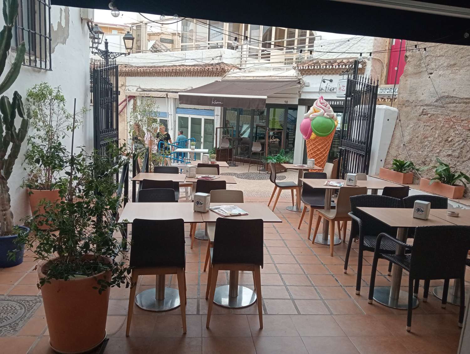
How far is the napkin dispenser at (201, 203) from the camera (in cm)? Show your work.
Endpoints: (201, 192), (201, 212)
Actual size ≈ 16.1 cm
Size in pixels = 212 - 192 = 20 px
Focal length ≈ 380 px
Distance from the camera = focal length × actual size / size in pixels = 380 × 16.1 / 20 = 305.9 cm
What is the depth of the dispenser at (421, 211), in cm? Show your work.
Endpoints: (423, 201), (420, 219)
Actual size ≈ 15.8 cm
Size in pixels = √((423 - 420)² + (219 - 201)²) = 18 px
Distance from the camera = focal length × actual size / size in pixels = 380 × 15.8 / 18 = 333.6 cm
